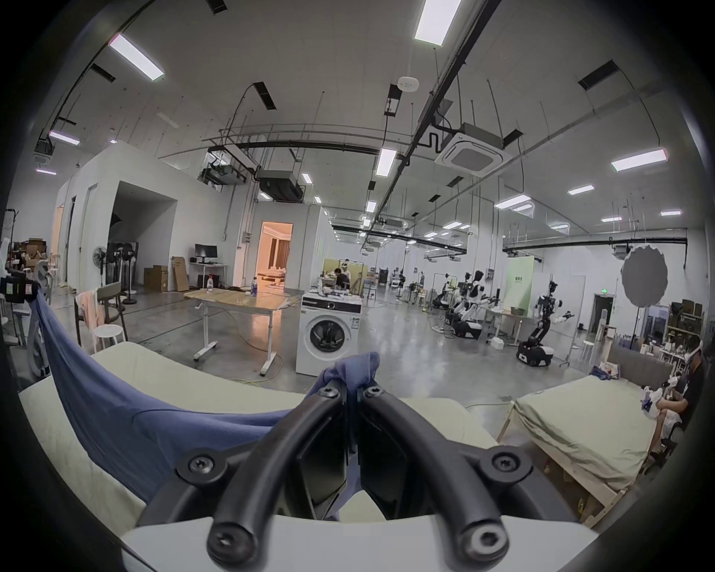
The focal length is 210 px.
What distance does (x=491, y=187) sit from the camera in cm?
599.0

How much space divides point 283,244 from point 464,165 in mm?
6006

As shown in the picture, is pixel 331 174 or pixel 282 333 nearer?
pixel 282 333

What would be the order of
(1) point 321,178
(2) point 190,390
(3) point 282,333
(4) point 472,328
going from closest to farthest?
1. (2) point 190,390
2. (3) point 282,333
3. (4) point 472,328
4. (1) point 321,178

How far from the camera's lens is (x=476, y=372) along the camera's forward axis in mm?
2594

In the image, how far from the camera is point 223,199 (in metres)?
5.691

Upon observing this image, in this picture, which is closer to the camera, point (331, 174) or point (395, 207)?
point (331, 174)

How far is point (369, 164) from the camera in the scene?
7220 mm

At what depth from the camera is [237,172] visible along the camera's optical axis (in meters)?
5.042

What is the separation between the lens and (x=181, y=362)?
5.252ft

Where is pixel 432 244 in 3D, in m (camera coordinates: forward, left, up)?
(7.777, -2.896, 1.629)

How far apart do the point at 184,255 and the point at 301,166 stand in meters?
5.637

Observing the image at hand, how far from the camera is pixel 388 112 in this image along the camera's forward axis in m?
4.162

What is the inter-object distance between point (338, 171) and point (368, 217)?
227.4 centimetres

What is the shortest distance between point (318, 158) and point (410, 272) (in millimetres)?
5703

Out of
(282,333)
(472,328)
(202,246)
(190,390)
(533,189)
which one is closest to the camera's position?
(190,390)

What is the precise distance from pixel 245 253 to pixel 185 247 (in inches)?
87.62

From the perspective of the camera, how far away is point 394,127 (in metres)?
4.713

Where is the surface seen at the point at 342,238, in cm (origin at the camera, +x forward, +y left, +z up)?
(819.6, 60.7, 191.0)

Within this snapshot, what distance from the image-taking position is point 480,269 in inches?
245.79

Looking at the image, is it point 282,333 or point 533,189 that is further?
point 533,189

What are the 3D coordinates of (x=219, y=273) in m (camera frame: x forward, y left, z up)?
(5.772, 4.353, 0.410)

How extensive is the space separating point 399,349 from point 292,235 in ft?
17.198
